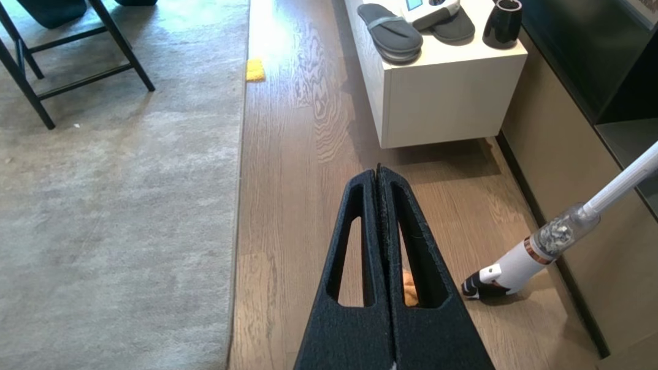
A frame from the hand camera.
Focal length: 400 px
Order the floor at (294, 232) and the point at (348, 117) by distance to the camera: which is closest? floor at (294, 232)
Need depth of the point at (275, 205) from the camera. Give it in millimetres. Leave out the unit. 1258
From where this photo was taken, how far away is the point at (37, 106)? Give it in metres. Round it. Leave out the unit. 1.47
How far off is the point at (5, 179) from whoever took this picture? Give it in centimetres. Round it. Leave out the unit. 139
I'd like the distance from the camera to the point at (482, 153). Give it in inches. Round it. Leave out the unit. 53
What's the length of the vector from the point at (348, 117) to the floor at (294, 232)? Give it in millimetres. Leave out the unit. 528
